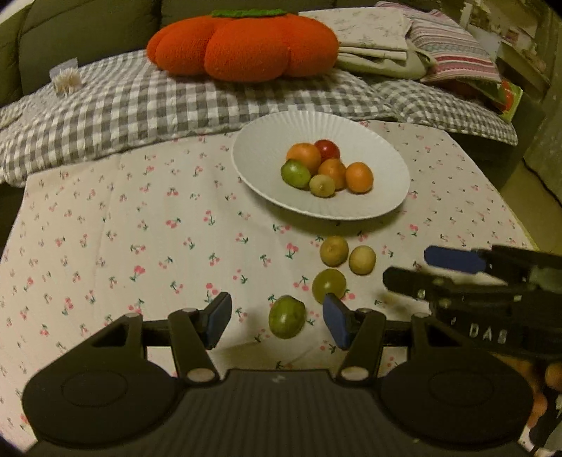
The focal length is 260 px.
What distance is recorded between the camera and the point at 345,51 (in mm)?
498

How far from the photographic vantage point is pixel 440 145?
1.328 ft

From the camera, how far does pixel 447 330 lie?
0.08 metres

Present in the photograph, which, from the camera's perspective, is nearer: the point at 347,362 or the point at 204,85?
the point at 347,362

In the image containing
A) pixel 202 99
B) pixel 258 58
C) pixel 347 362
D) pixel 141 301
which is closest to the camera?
pixel 347 362

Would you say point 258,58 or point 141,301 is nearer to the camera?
point 141,301

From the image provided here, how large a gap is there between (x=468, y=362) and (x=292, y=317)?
14.7 centimetres

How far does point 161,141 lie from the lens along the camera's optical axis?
0.34 m

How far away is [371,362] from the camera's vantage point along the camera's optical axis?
0.217 ft

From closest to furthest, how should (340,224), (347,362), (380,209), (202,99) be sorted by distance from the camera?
1. (347,362)
2. (380,209)
3. (340,224)
4. (202,99)

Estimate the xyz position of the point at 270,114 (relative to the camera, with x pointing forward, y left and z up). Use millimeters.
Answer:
(338, 9, 170)

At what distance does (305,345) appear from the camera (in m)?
0.20

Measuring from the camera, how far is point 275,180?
28.4cm

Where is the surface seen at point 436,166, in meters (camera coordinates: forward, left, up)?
(0.372, -0.269, 0.119)

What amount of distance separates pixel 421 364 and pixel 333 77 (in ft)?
1.73

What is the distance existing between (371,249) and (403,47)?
1.814ft

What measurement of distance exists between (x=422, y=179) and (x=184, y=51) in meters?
0.41

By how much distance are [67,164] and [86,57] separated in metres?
0.58

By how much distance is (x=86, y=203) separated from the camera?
27.1 cm

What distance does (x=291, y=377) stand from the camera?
0.06 metres

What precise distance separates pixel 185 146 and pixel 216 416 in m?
0.36

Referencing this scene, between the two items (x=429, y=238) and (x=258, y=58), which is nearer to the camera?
(x=429, y=238)

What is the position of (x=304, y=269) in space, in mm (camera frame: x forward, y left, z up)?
(242, -25, -31)
